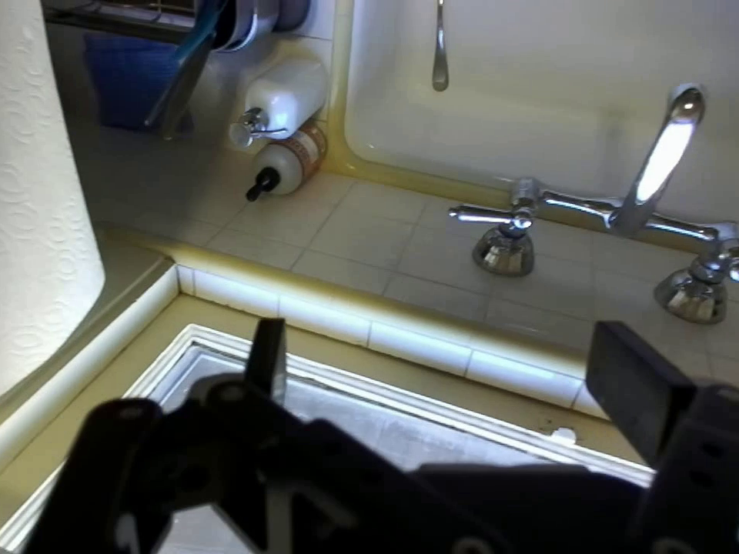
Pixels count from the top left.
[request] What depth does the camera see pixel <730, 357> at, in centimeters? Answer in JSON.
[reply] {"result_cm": 59.4}
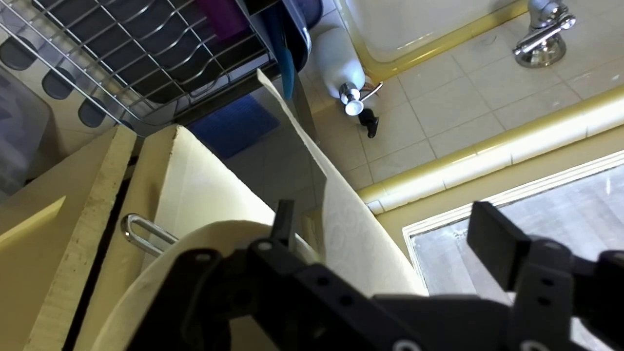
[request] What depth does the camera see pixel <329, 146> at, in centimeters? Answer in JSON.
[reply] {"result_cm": 69.6}
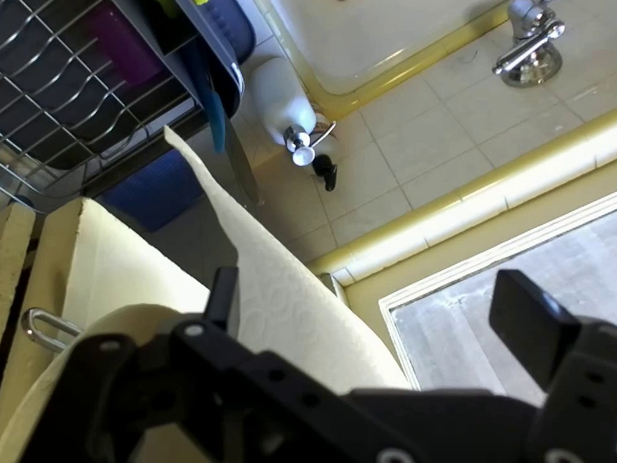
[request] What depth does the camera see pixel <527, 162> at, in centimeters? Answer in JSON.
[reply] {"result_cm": 58.0}
